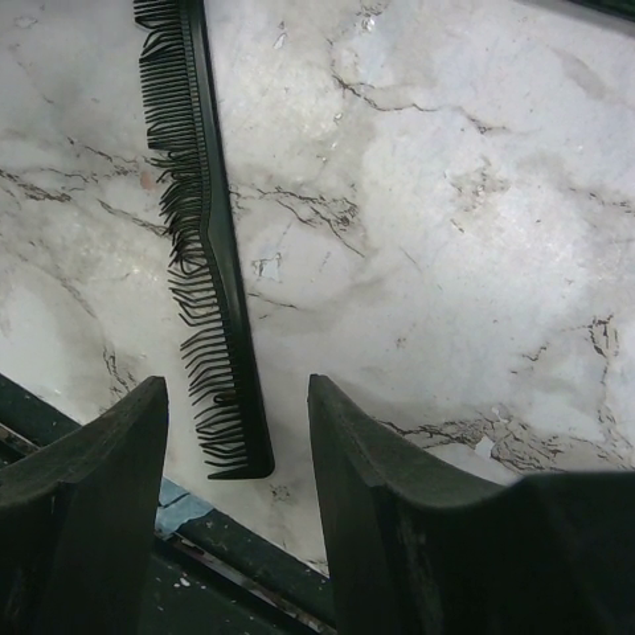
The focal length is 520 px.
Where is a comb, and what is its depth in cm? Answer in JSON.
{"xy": [201, 238], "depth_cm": 17.3}
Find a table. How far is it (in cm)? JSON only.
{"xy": [466, 199], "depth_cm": 15.9}
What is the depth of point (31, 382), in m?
0.192
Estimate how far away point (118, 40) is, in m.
0.165
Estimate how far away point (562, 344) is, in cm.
16.3
